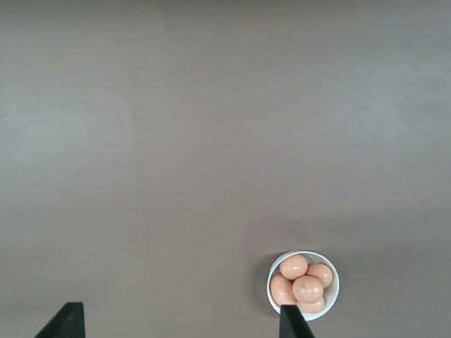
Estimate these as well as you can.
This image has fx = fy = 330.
**Should the jaws be shifted right to match up with the brown egg seen at 320,271?**
Yep

**How far must the jaws travel forward to reach the level of the brown egg seen at 320,271? No need to be exact.**
37 centimeters

